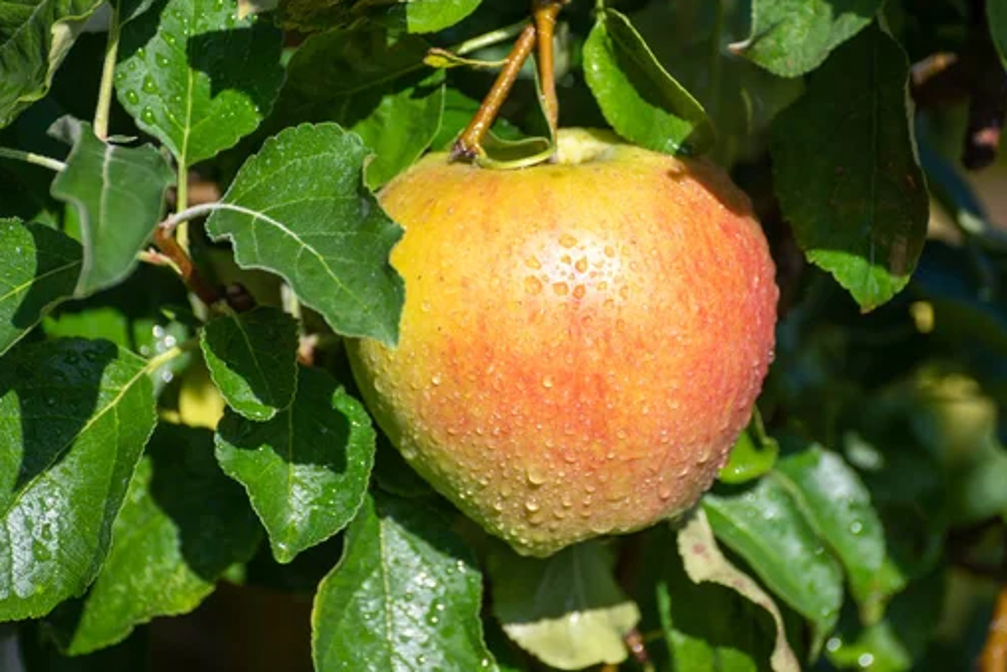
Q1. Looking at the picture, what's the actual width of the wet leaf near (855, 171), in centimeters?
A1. 3 cm

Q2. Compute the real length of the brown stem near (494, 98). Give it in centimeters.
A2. 3 cm

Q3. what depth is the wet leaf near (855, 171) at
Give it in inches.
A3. 18 in

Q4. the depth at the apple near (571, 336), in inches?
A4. 16 in

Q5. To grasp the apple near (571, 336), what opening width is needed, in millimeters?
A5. 78 mm

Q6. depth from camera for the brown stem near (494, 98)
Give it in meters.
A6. 0.43 m

